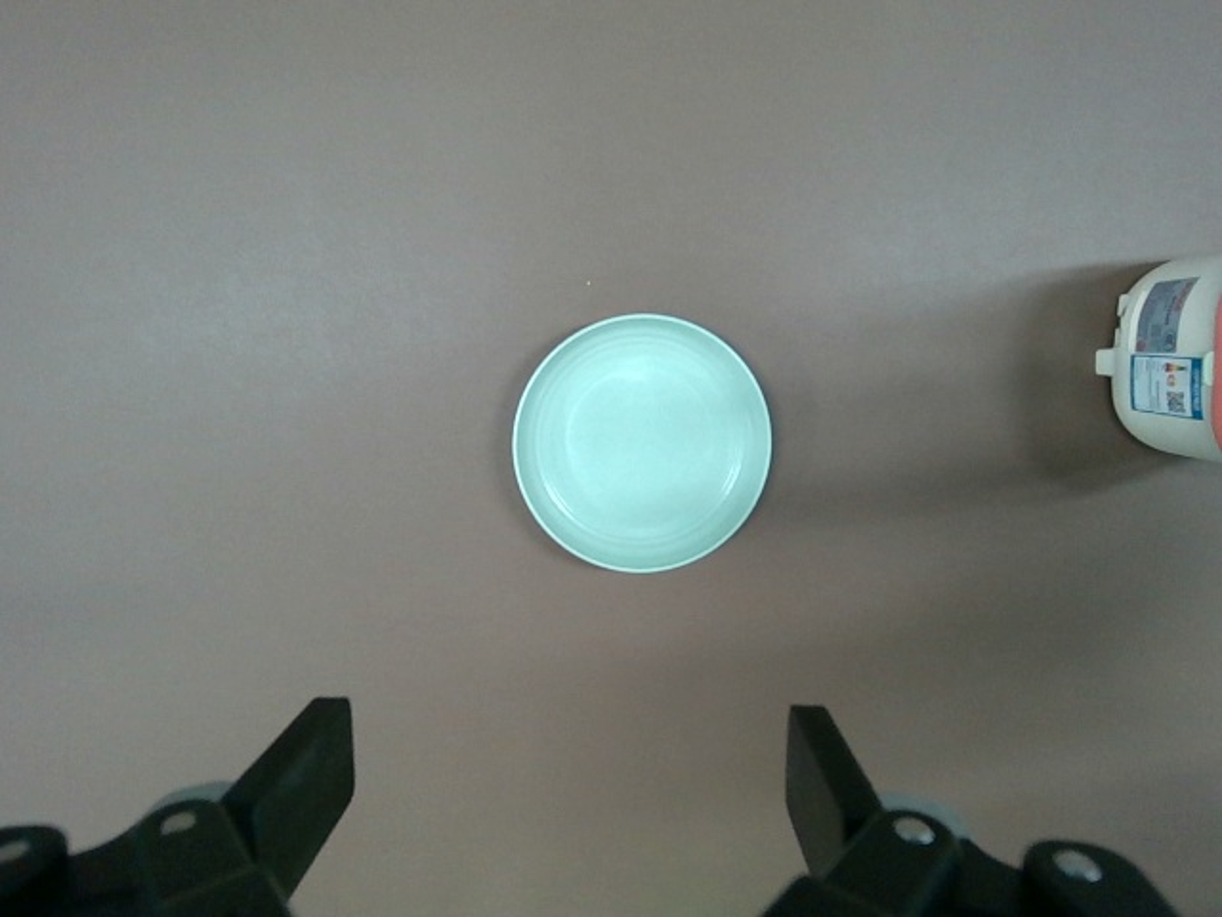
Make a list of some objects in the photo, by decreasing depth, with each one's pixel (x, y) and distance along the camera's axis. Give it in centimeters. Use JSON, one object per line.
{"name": "light turquoise plate", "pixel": [642, 444], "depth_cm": 54.6}
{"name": "white plastic container", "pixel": [1159, 365], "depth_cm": 48.0}

